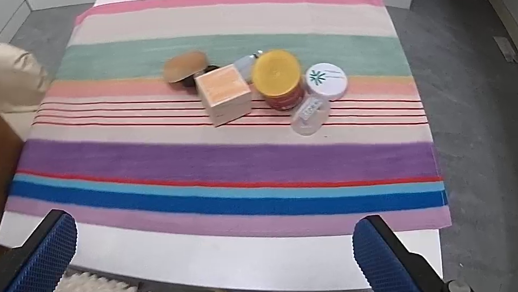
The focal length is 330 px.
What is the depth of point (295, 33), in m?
0.492
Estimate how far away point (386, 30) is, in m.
0.479
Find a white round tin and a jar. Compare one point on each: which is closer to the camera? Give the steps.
White round tin: at (326, 79), depth ≈ 41.6 cm
Jar: at (278, 80), depth ≈ 36.3 cm
Compare the depths: 36.3 < 41.6
Closer: jar
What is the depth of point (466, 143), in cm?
80.6
